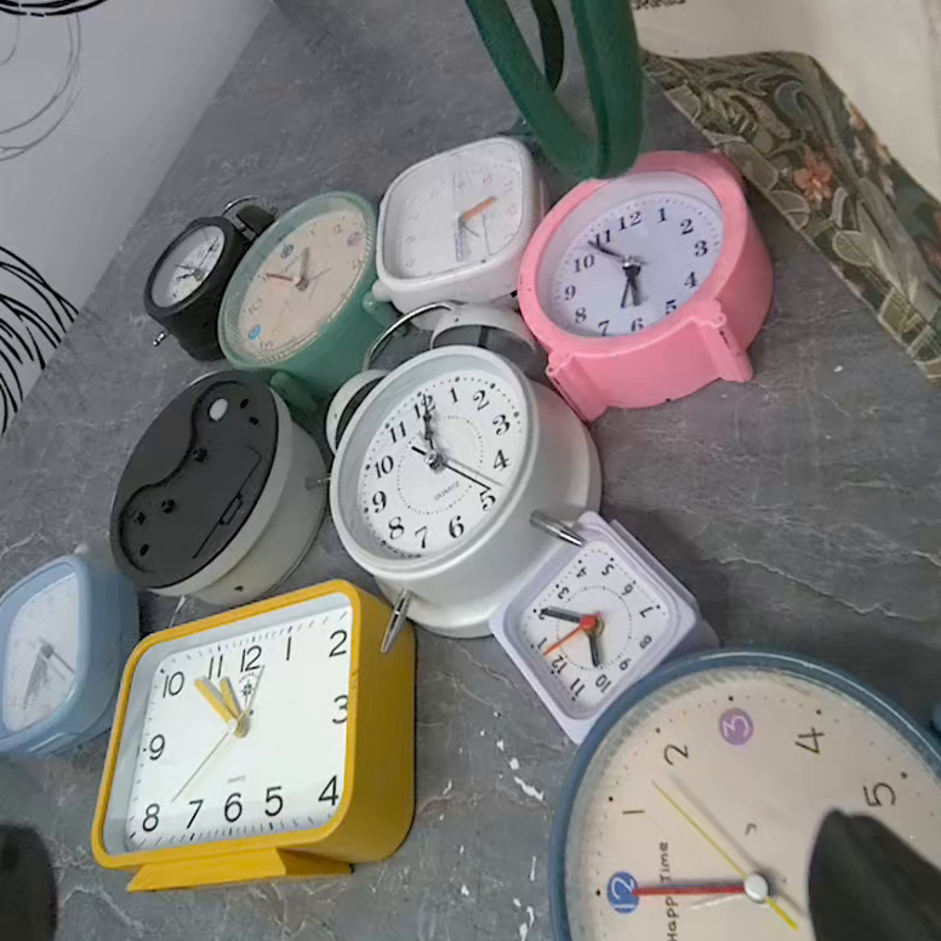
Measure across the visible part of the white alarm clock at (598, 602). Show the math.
Actual span ≈ 6.4 cm
Endpoints: (514, 664), (656, 560)
Apparent span = sqrt((656 - 514)^2 + (664 - 560)^2) = 176 px
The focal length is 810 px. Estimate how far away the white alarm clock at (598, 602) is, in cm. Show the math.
Depth = focal length * actual span / apparent span = 810 * 6.4 / 176 = 29.5 cm
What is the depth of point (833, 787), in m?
0.230
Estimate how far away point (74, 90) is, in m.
0.764
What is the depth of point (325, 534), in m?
0.430
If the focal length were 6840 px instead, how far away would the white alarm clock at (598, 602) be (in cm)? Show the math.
Depth = focal length * actual span / apparent span = 6840 * 6.4 / 176 = 248.7 cm
